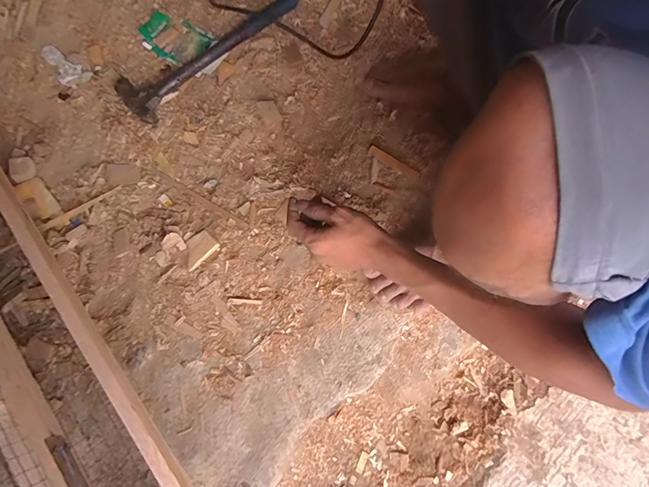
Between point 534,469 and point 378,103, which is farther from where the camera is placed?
point 378,103

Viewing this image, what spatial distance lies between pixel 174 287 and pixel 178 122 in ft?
0.900

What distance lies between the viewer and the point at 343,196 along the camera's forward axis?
23.13 inches

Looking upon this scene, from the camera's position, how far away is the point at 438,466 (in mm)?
514

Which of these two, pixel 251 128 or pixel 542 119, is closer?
pixel 542 119

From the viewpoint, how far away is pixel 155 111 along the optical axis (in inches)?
24.18

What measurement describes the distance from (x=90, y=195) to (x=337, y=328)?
43.4 cm

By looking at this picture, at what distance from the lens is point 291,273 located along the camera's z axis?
1.822ft

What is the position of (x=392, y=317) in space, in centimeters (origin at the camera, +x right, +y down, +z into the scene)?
(9.6, 10.4, 53.5)

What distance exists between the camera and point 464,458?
516mm

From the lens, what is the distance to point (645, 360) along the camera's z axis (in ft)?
0.735

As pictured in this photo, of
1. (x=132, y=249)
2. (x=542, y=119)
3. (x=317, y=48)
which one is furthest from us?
(x=317, y=48)

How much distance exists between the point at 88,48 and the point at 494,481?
90.6cm

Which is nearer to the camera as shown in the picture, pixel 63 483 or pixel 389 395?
pixel 63 483

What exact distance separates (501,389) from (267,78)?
23.86 inches

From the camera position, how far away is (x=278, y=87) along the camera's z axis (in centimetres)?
63.7

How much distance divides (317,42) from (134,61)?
31.9 centimetres

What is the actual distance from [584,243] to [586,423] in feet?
1.681

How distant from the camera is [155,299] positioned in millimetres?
559

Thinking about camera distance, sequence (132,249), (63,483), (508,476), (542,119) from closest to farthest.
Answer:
(542,119), (63,483), (508,476), (132,249)

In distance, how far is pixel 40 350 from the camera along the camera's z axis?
0.533 meters

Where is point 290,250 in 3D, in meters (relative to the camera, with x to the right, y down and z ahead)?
(-0.051, 0.010, 0.565)

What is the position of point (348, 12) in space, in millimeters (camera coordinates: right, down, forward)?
(43, -416, 669)
